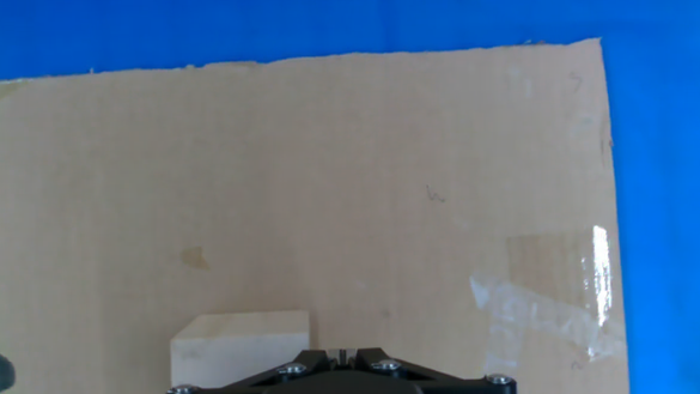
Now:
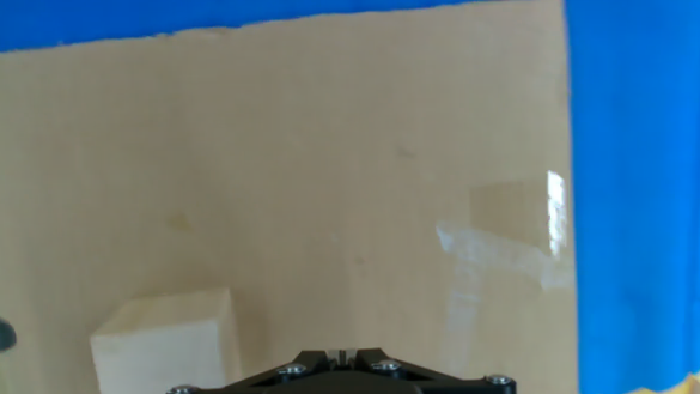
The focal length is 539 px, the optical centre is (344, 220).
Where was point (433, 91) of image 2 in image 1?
[467, 134]
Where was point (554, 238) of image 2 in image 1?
[601, 300]
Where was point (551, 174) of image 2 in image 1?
[597, 228]
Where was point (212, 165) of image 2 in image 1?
[231, 201]
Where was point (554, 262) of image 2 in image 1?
[602, 327]
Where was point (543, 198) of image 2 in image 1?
[588, 254]
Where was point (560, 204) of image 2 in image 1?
[607, 261]
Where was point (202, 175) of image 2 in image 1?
[221, 210]
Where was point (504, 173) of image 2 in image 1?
[543, 224]
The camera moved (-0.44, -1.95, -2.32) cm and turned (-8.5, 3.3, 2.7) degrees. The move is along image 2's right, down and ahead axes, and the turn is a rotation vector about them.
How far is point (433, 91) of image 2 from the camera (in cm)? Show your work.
Match in image 1: (467, 134)
Lens distortion: small
Without the rotation = (467, 134) rotated by (8.5, -3.3, -2.7) degrees = (432, 46)
Parallax in y = 46 - 91 = -45 px
Pixels from centre = 46 - 220 = -174 px
Depth = (focal length * move down - pixels from centre * move ahead) / parallax = (539 * (-1.95) - (-174) * (-2.32)) / (-45) = (-1051.05 - 403.68) / (-45) = -1454.73 / (-45) = 32.3 cm
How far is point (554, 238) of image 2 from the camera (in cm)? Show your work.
Match in image 1: (601, 300)
Lens distortion: small
Without the rotation = (601, 300) rotated by (8.5, -3.3, -2.7) degrees = (563, 207)
Parallax in y = 207 - 238 = -31 px
Pixels from centre = 207 - 220 = -13 px
Depth = (focal length * move down - pixels from centre * move ahead) / parallax = (539 * (-1.95) - (-13) * (-2.32)) / (-31) = (-1051.05 - 30.16) / (-31) = -1081.21 / (-31) = 34.9 cm
